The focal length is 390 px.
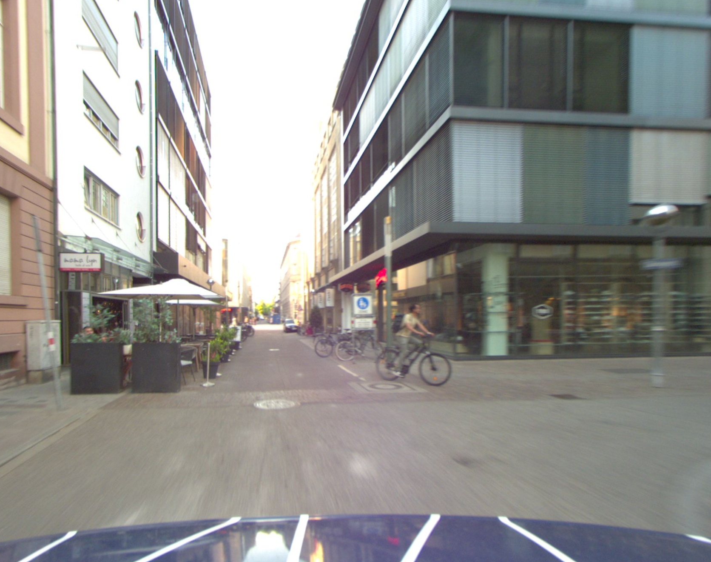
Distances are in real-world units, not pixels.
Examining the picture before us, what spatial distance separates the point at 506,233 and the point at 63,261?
39.8ft

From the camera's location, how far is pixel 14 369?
720cm

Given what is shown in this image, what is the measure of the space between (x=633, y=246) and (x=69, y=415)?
16293 millimetres

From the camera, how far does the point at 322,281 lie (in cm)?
4029

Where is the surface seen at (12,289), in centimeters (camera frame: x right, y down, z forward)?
(-742, 15, 745)

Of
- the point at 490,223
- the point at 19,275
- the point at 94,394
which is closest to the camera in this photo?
the point at 94,394

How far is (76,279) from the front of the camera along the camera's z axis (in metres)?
11.0

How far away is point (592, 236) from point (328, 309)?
24.9 m

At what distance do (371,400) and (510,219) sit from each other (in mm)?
8443

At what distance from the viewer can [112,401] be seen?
21.9 feet

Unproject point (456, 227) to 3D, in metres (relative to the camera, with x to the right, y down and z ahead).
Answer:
(2.79, -1.48, 11.93)

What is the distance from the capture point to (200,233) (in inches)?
1175

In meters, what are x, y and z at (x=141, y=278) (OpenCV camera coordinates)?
(-9.69, -0.13, 16.35)

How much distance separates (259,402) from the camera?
274 inches

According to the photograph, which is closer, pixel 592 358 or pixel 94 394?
pixel 94 394

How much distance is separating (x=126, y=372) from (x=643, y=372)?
13.3 metres

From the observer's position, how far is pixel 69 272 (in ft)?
29.5

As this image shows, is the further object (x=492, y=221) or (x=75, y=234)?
(x=492, y=221)

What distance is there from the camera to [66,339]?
1043cm

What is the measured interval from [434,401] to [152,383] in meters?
5.45

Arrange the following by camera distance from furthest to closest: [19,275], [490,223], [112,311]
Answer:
[112,311] → [490,223] → [19,275]

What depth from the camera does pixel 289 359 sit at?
1474 centimetres

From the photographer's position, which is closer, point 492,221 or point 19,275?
point 19,275
